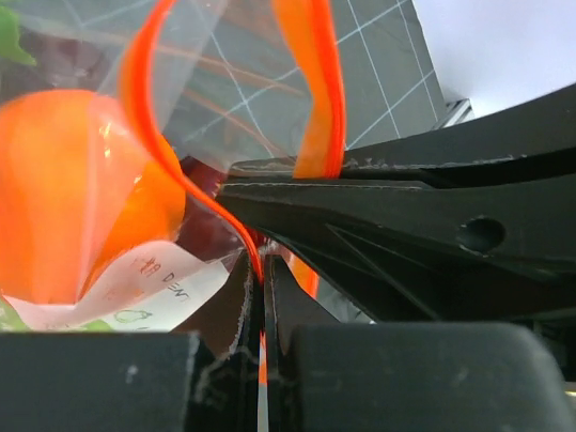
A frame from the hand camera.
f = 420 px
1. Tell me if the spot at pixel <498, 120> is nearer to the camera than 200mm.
yes
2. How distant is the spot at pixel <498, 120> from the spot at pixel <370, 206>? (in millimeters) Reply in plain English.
That's roughly 40mm.
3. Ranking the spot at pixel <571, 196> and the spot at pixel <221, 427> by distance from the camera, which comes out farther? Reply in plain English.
I'd go with the spot at pixel <571, 196>.
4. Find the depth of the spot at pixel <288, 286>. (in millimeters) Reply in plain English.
About 104mm.
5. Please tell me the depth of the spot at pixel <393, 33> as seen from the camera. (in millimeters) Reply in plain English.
The depth is 555mm.
